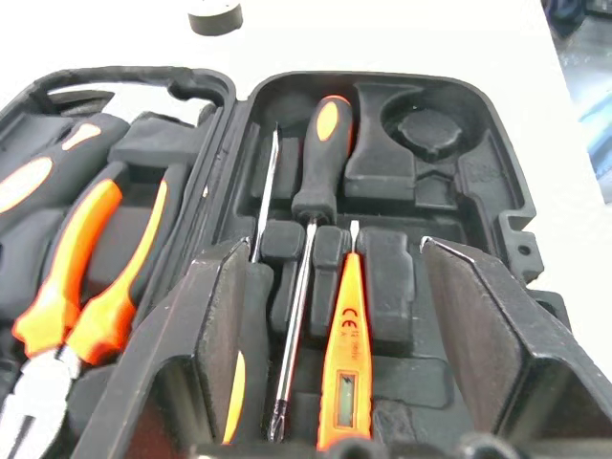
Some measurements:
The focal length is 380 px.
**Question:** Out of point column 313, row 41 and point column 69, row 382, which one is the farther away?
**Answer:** Point column 313, row 41.

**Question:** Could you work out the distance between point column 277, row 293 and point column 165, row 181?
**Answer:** 7.9 cm.

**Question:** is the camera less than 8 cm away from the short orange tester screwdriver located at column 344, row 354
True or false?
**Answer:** False.

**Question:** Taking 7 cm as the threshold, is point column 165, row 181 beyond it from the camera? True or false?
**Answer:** True.

